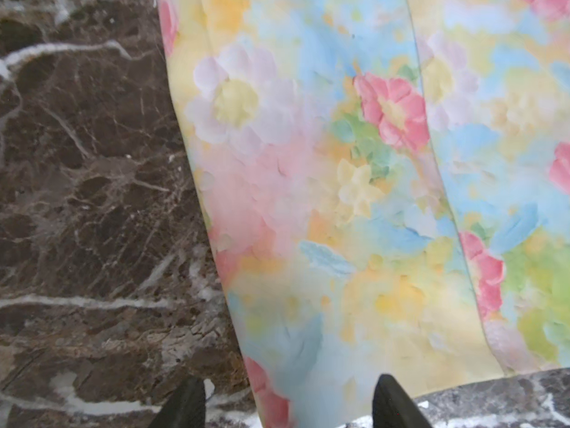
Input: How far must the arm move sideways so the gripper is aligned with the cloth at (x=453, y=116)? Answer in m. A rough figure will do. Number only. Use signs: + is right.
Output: 0.08
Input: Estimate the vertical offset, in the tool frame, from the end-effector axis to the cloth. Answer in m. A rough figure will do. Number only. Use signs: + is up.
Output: 0.06
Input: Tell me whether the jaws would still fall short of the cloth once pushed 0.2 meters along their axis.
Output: no
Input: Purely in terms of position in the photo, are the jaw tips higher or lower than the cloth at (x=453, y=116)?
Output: lower
